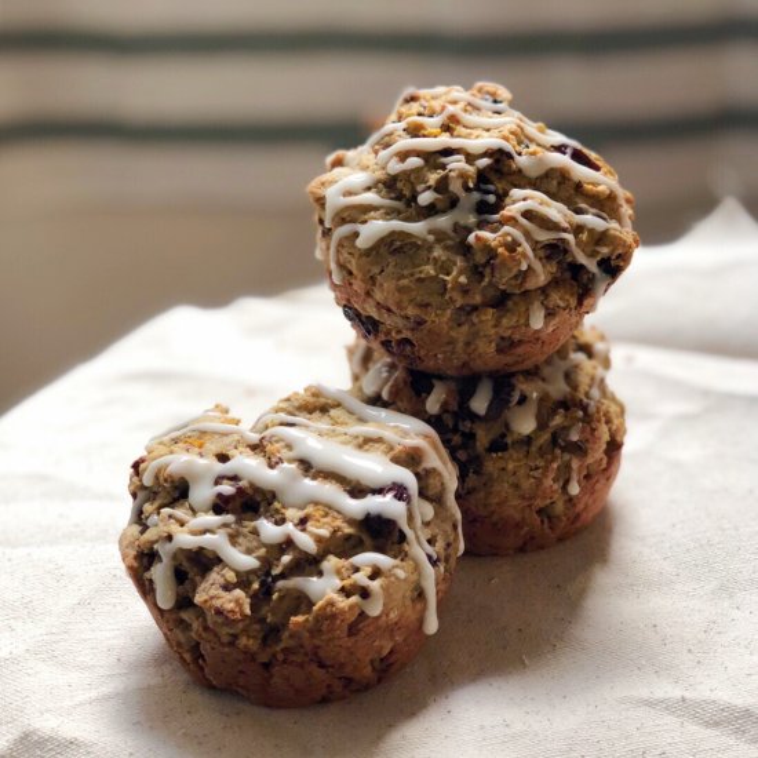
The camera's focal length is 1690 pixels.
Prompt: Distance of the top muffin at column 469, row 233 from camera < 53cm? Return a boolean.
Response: True

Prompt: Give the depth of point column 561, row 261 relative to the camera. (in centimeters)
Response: 38.9cm

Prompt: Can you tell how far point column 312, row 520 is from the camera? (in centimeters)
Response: 37.3cm

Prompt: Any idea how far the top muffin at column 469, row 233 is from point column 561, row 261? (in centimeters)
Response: 2.3cm

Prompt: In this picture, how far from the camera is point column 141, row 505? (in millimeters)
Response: 390mm

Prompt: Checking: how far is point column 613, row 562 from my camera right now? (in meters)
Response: 0.427m

